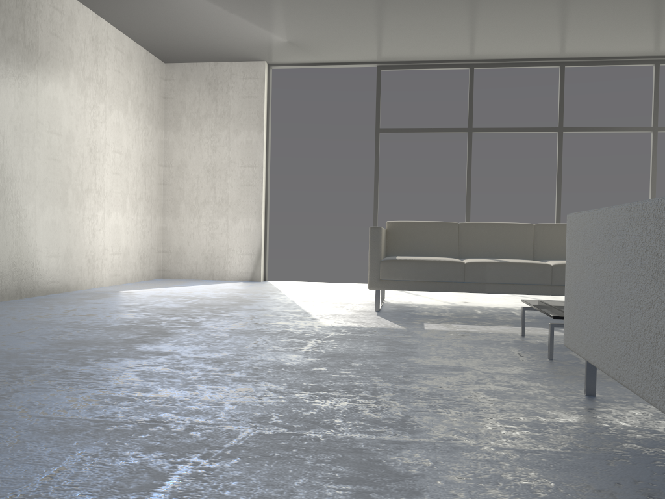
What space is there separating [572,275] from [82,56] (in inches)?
185

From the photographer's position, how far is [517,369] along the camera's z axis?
2.25 m

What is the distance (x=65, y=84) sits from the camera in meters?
4.80

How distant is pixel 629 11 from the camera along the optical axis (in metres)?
4.92

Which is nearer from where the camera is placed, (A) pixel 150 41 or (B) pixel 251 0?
(B) pixel 251 0

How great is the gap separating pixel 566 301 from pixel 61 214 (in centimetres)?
422

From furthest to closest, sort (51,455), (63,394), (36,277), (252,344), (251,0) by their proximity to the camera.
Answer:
(251,0), (36,277), (252,344), (63,394), (51,455)

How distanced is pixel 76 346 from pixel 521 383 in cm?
185

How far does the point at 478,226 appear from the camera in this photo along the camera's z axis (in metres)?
4.48

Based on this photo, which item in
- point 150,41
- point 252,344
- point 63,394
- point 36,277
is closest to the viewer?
point 63,394

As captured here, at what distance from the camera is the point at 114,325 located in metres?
3.12

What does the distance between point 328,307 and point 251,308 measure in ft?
1.87

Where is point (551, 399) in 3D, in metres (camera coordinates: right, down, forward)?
(0.69, 0.48, 1.83)

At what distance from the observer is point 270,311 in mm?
3887

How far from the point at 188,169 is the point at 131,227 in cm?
106

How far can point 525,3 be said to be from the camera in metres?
4.81

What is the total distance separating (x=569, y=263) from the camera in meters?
1.85

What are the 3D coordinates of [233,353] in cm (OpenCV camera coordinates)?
(-42, 44, 245)

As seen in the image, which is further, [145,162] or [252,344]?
[145,162]

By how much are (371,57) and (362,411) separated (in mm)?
5325

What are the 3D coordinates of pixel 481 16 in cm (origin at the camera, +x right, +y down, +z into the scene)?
(132, -206, 510)

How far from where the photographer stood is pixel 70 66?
4864 mm
